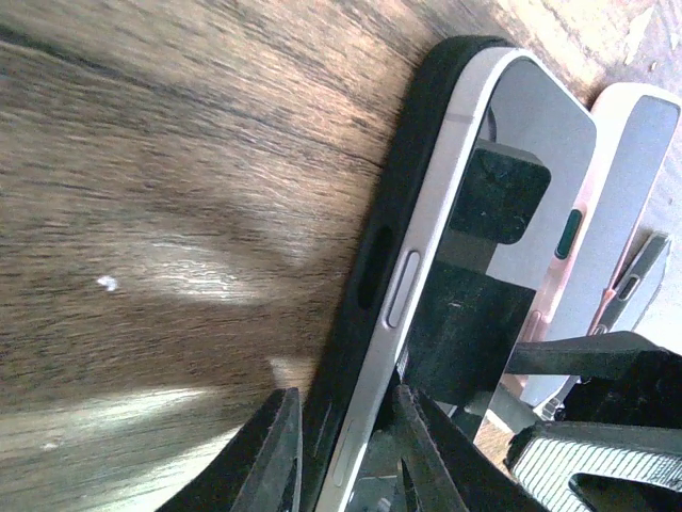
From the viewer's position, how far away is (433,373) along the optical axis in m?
0.108

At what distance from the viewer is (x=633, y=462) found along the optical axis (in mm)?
104

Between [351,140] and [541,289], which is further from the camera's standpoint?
[541,289]

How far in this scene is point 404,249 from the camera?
8.7 centimetres

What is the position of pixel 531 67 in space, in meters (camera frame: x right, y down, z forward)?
(0.039, -0.040, 0.086)

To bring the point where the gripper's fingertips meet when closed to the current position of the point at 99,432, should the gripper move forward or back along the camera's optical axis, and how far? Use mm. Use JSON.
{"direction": "back", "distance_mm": 23}

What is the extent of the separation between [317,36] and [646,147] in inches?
6.09

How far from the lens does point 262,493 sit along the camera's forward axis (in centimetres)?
6.1

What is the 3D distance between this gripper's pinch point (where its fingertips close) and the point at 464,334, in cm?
3.8

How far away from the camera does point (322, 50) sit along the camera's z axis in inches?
2.82

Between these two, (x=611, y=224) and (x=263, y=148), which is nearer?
(x=263, y=148)

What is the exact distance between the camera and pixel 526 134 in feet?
0.308

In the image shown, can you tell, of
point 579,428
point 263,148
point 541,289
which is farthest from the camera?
point 541,289

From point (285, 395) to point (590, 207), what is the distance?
12.4 cm

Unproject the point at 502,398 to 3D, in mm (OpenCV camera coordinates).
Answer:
(60, 53, 159)

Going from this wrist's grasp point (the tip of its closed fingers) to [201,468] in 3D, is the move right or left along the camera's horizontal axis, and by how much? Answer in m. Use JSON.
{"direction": "left", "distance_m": 0.032}

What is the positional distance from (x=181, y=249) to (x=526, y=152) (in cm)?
7.8

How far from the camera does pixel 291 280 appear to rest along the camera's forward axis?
87mm

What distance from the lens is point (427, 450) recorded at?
0.065m

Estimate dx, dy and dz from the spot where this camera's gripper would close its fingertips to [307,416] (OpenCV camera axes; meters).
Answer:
(-0.010, 0.005, 0.010)

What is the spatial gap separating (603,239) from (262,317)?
0.501ft

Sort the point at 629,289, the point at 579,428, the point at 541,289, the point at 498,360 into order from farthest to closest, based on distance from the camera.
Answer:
the point at 629,289 → the point at 541,289 → the point at 498,360 → the point at 579,428

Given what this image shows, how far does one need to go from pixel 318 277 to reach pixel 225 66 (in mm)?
46

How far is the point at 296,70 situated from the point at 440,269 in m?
0.049

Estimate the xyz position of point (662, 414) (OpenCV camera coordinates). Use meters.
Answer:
(0.120, 0.058, 0.156)

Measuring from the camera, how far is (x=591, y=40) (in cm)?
12.9

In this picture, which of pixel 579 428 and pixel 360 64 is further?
pixel 579 428
